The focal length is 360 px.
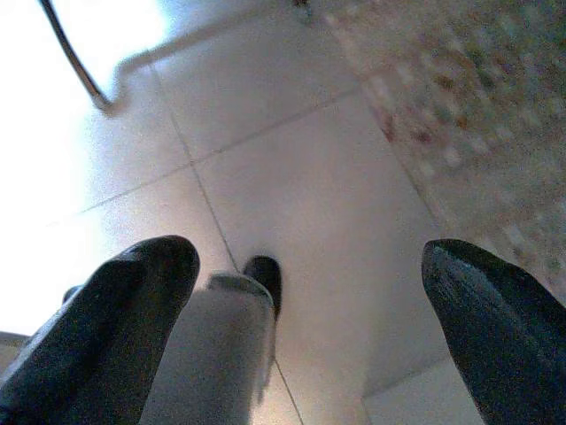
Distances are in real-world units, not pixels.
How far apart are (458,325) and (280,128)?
0.60m

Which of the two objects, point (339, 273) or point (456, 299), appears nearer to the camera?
point (456, 299)

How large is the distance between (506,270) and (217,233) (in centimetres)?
58.6

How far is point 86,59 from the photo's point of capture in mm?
683

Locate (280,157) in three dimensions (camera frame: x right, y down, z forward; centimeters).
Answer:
(-0.5, -10.1, 65.0)

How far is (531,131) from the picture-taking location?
25.38 inches

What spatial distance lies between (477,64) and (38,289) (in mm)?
905

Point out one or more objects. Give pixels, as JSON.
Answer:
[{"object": "tiled floor", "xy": [290, 159]}]

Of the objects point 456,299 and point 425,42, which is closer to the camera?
point 456,299

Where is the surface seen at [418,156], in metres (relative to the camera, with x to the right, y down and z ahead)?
(0.246, -0.102, 0.647)

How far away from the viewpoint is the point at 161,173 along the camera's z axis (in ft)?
2.14

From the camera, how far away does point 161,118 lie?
665mm

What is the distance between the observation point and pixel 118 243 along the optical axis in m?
0.64

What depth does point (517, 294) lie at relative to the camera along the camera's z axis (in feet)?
0.22

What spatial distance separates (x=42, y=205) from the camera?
656 mm

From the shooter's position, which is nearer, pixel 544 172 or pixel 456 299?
pixel 456 299

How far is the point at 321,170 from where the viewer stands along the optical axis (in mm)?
647

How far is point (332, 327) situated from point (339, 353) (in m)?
0.04
